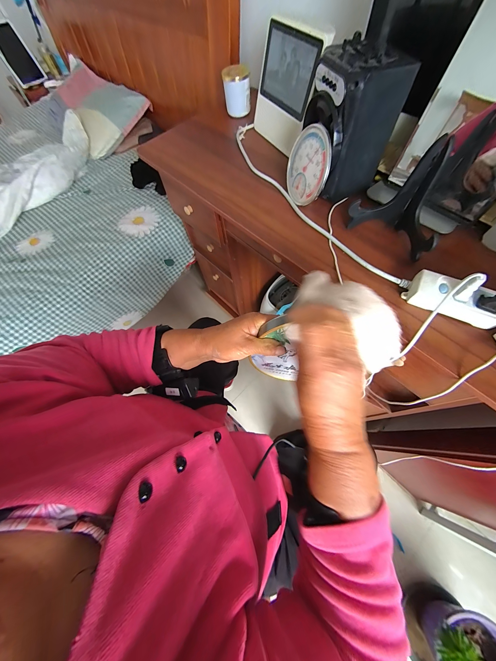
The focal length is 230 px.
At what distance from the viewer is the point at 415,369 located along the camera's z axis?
436 mm

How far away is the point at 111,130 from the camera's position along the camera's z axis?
101.1cm

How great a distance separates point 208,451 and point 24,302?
881 millimetres

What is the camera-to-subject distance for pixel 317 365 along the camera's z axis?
212mm

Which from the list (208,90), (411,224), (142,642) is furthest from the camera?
(208,90)

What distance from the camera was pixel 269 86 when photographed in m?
0.523

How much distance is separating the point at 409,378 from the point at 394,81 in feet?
1.592

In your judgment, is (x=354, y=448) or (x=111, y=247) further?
(x=111, y=247)

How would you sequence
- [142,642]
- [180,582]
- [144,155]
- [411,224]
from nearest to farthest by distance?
[142,642], [180,582], [411,224], [144,155]

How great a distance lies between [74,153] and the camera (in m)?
0.981

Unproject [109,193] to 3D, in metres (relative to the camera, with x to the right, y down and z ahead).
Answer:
(-0.572, -0.568, 0.946)

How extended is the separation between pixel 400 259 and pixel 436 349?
0.177 metres

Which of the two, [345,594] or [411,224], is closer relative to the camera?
[345,594]

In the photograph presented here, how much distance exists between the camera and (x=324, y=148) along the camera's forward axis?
1.265ft

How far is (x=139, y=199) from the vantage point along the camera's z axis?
0.917 metres

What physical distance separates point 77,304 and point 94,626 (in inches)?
34.97

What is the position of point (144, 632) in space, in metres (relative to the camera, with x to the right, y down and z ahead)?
(-0.060, 0.174, 0.132)

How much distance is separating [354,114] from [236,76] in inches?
16.83

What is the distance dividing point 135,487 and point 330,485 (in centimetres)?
17.0

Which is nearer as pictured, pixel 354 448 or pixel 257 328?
pixel 354 448

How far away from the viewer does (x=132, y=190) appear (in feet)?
3.097

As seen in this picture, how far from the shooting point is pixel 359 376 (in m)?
0.219

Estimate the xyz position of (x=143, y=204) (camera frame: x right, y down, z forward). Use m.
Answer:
(-0.408, -0.493, 0.891)
